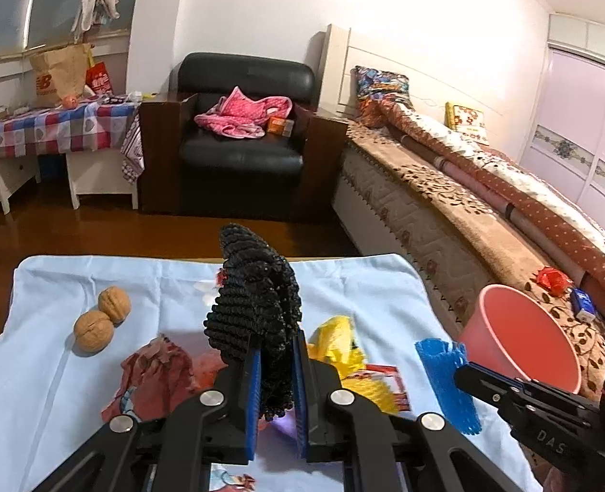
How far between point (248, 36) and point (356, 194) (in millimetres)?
1239

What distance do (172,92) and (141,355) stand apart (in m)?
1.706

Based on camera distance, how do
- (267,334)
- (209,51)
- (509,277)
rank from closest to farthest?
(267,334), (509,277), (209,51)

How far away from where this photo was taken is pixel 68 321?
0.216m

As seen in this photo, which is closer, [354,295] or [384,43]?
[354,295]

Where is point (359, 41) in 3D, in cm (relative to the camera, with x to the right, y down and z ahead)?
(38.9, -129.9, 153.1)

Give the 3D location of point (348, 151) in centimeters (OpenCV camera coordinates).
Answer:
(21.7, -43.8, 131.8)

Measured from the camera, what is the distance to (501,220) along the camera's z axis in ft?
2.402

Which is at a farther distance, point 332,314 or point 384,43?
point 384,43

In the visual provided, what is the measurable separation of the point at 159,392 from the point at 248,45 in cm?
193.2

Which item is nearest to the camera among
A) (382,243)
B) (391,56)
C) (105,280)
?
(105,280)

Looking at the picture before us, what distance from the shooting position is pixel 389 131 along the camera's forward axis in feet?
4.829

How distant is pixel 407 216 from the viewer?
904 millimetres

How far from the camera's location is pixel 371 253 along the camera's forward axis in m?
1.113

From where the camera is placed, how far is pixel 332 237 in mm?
1428

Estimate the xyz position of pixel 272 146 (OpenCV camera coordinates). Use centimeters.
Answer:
(-13.0, -45.3, 129.3)

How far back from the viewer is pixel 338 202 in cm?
140.9

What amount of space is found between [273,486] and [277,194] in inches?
49.60

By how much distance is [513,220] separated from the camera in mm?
749

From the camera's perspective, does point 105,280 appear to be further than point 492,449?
Yes

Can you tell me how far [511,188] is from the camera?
74.2 centimetres

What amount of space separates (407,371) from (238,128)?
1.297m

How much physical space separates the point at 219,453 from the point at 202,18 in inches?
79.69
